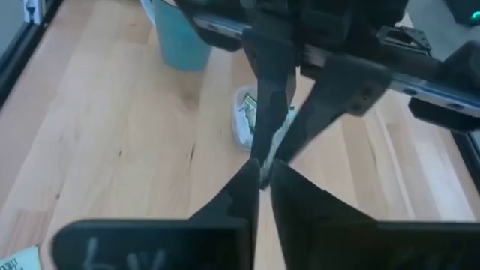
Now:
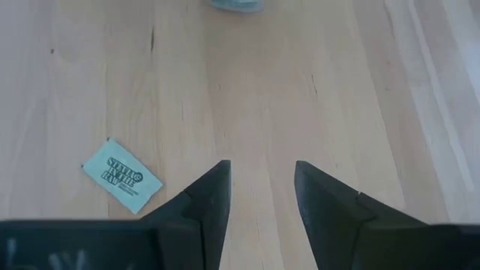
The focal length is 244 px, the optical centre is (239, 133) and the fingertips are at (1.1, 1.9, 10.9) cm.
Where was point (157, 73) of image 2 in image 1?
[192, 178]
